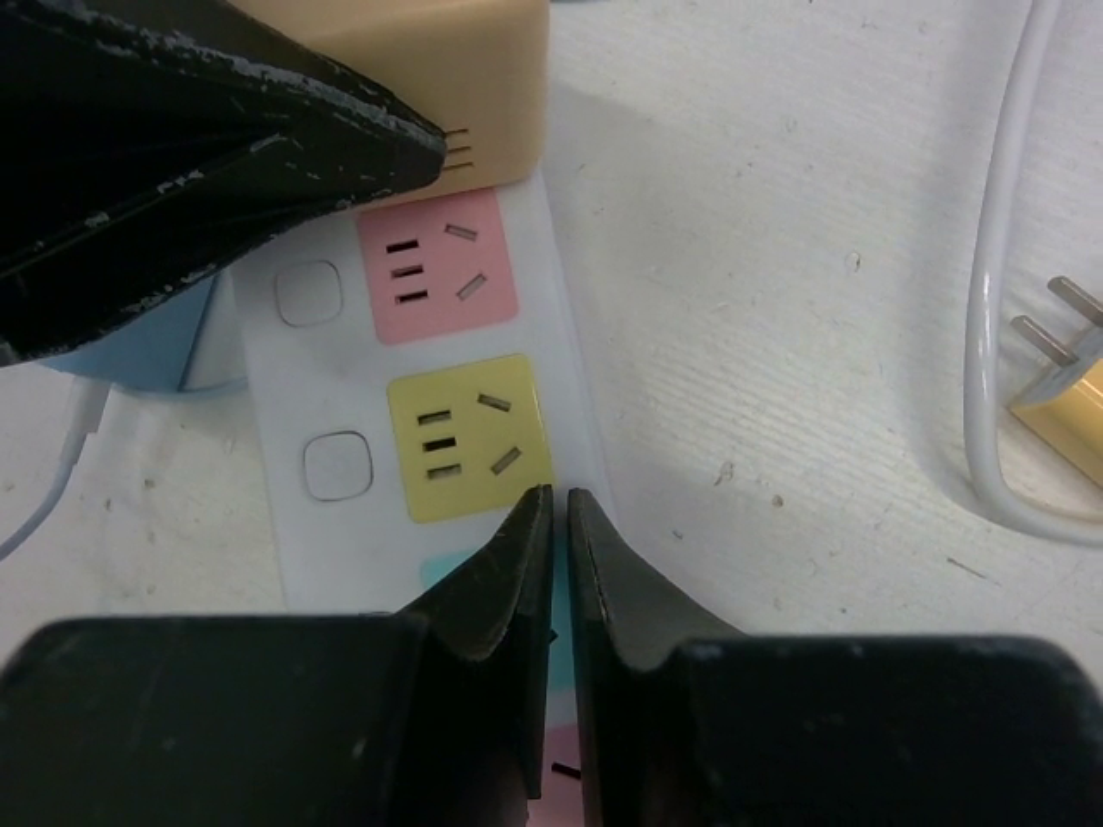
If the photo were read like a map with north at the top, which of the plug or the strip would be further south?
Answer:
the strip
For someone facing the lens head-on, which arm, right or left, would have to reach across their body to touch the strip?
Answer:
left
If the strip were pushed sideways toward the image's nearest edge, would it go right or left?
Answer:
left
